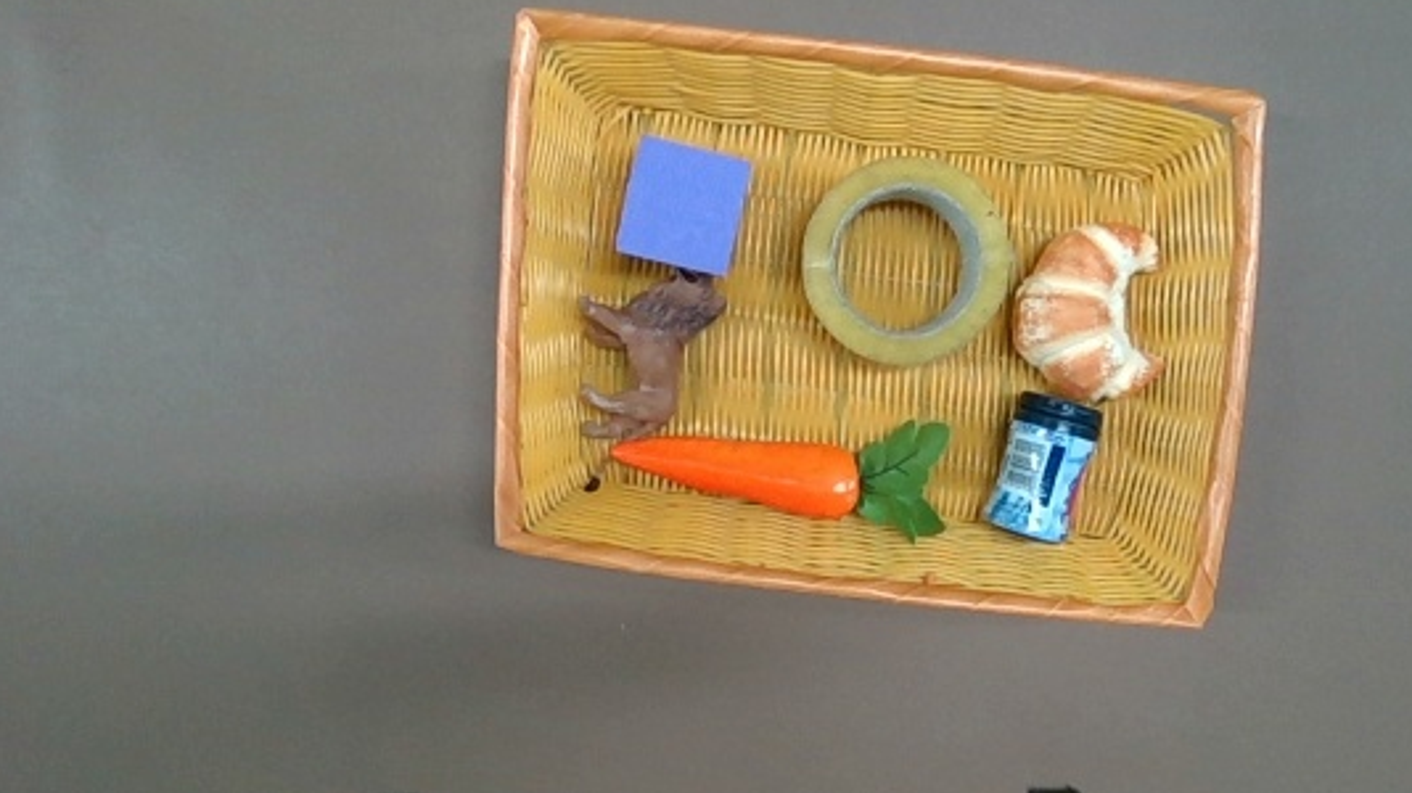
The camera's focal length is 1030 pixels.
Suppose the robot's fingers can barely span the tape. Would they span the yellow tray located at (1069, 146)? No.
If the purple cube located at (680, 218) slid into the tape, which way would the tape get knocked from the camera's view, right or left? Right.
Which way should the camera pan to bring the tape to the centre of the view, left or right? Right.
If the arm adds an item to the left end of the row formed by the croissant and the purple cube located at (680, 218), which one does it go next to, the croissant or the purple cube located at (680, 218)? The purple cube.
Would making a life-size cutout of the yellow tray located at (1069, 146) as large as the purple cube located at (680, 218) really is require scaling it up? No.
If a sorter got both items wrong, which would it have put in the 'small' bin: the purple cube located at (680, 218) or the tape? The tape.
